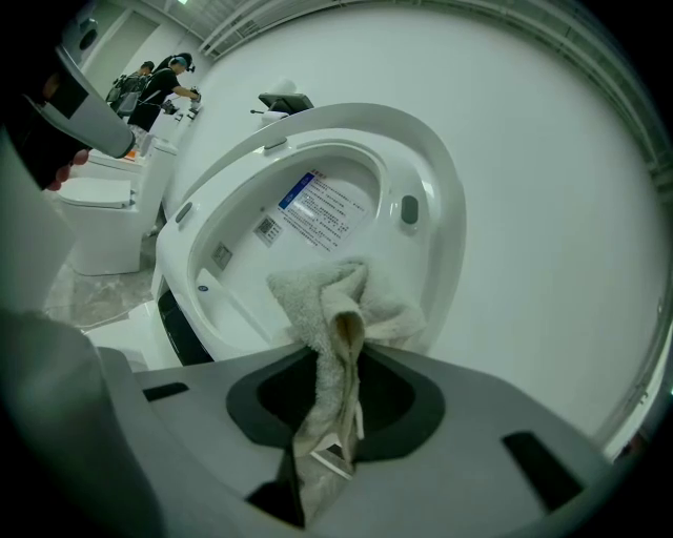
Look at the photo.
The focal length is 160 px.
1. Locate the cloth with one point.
(334, 306)
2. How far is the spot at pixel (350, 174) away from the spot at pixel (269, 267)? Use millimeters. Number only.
200
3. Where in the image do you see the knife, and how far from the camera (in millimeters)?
Not in this picture
